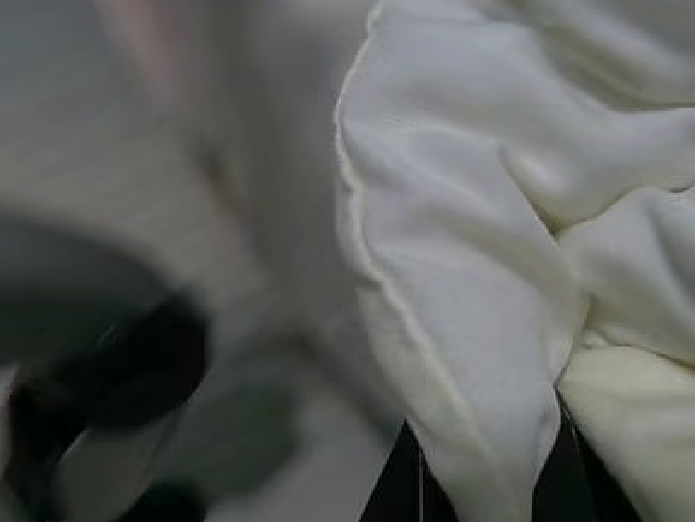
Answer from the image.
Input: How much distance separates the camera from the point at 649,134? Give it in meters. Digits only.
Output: 0.095
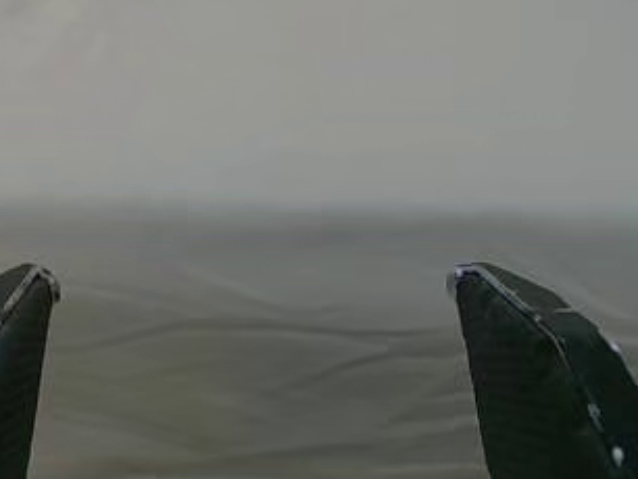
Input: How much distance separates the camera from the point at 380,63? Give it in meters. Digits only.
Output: 0.304
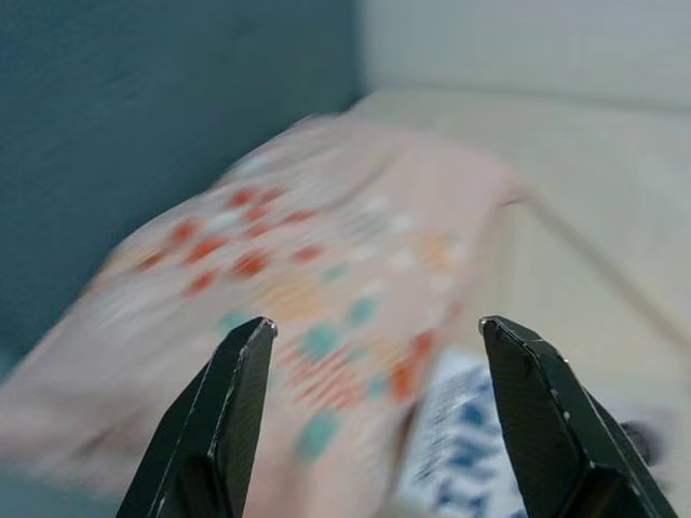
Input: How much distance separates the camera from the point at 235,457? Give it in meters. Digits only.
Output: 0.079
